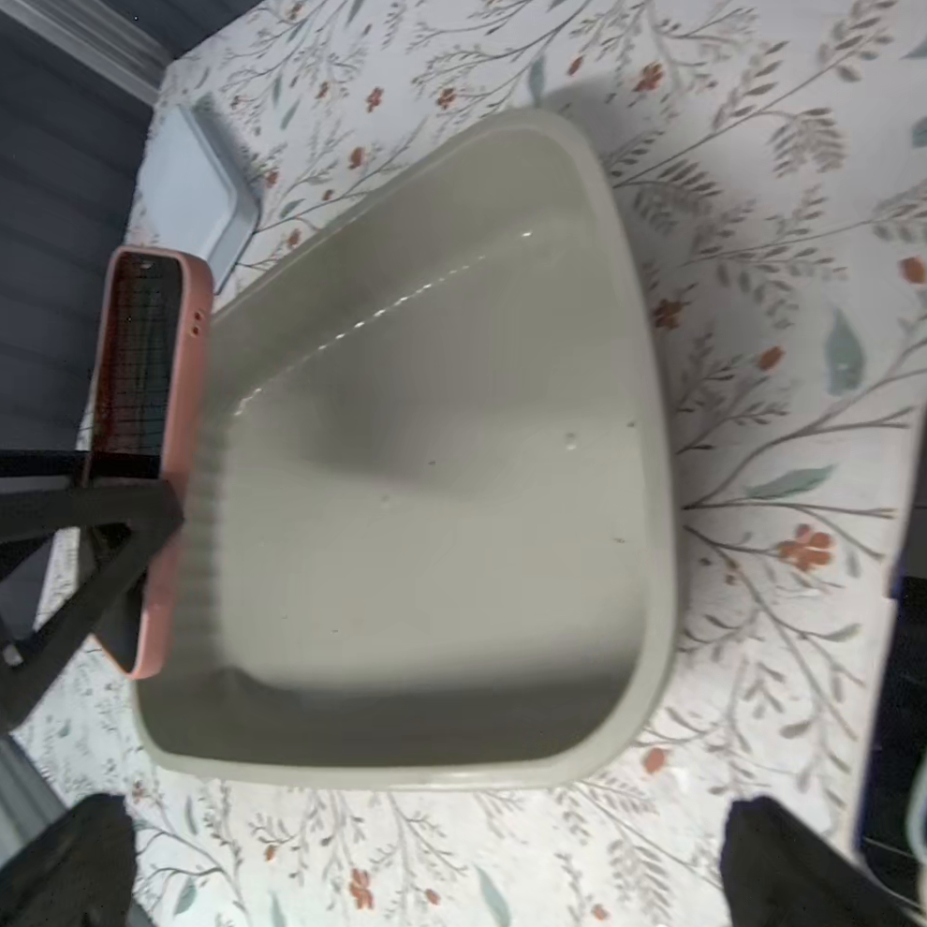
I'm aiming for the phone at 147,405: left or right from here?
left
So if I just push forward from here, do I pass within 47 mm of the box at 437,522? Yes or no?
no
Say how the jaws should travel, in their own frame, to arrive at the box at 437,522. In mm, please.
left: 1 mm, down: 86 mm, forward: 226 mm
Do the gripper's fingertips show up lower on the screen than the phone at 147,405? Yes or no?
yes
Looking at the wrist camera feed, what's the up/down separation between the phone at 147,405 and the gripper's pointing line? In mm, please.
up: 7 mm
